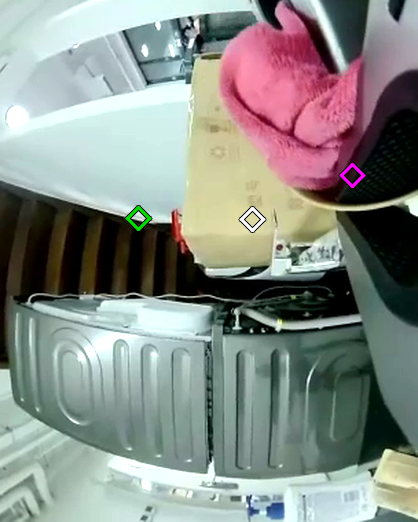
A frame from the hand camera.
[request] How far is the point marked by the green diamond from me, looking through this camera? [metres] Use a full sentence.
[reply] The estimated depth of the point marked by the green diamond from the camera is 1.961 metres.
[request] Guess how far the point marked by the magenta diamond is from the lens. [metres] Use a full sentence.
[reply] From the lens, the point marked by the magenta diamond is about 0.072 metres away.
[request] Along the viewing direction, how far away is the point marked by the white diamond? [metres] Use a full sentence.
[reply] The point marked by the white diamond appears at a camera distance of 0.352 metres.
